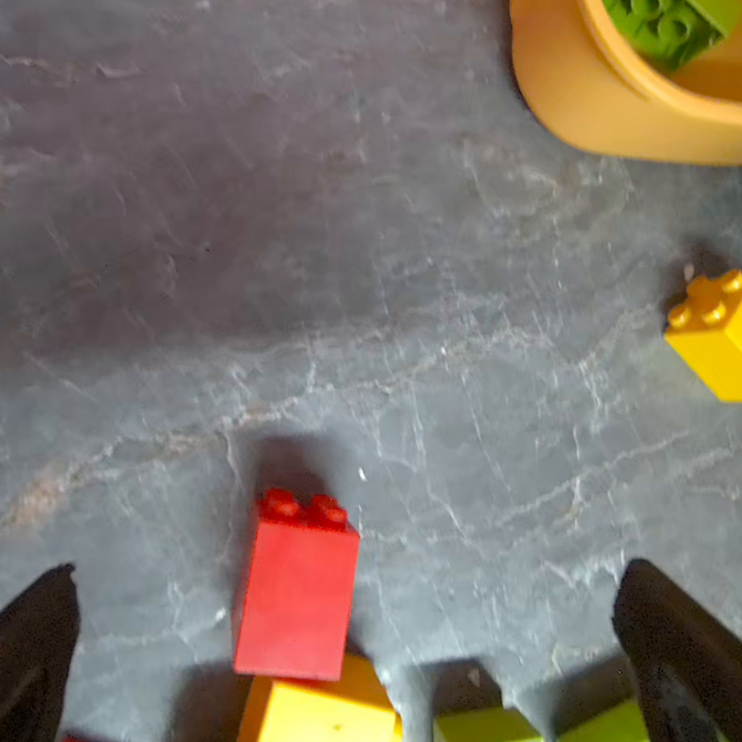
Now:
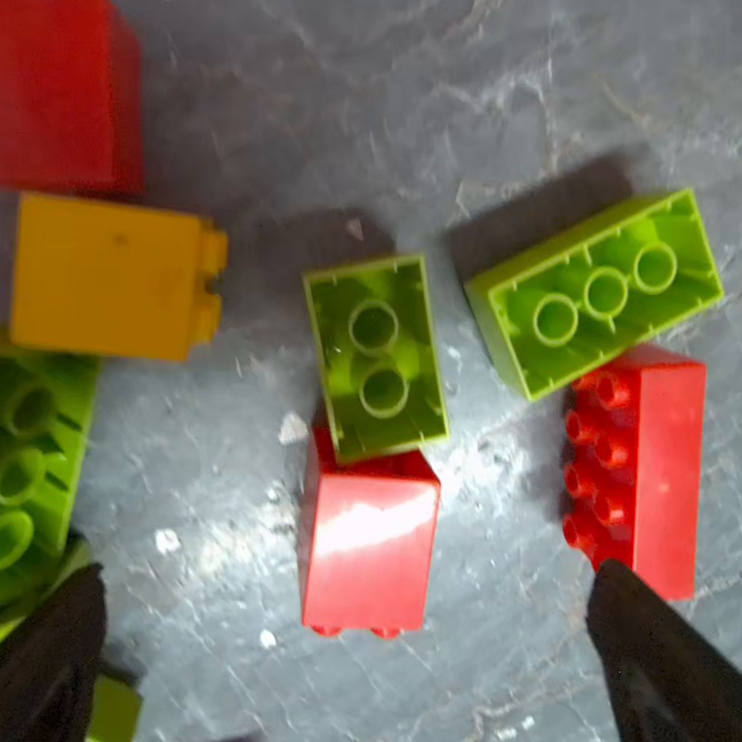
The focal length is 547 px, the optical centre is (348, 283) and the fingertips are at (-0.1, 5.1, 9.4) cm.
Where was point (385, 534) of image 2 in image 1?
out of view
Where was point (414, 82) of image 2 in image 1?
[527, 560]
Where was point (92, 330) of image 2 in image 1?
out of view
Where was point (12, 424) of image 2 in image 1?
out of view
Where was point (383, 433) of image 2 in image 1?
out of view
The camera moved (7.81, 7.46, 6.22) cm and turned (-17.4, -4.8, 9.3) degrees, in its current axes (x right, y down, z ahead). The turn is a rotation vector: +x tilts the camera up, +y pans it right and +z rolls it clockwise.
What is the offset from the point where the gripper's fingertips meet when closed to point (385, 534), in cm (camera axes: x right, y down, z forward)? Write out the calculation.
Same point in image 1: out of view, so can't triangulate
Depth by eye ≈ 14.0 cm
Right of the camera ≈ 1.0 cm
Down from the camera ≈ 6.0 cm
From the fingertips = (right, down, depth) - fingertips = (1.0, 6.0, 14.0) - (-0.1, 5.1, 9.4) = (1.1, 0.9, 4.6) cm
Between the fingers? no
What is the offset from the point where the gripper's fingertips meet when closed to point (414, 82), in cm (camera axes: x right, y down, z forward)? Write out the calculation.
Same point in image 1: (527, 560)
Lens distortion: small, but non-square pixels can throw off triangulation
Depth by eye ≈ 16.0 cm
Right of the camera ≈ 1.9 cm
Down from the camera ≈ -5.5 cm
From the fingertips = (right, down, depth) - fingertips = (1.9, -5.5, 16.0) - (-0.1, 5.1, 9.4) = (2.0, -10.6, 6.6) cm
Between the fingers? no
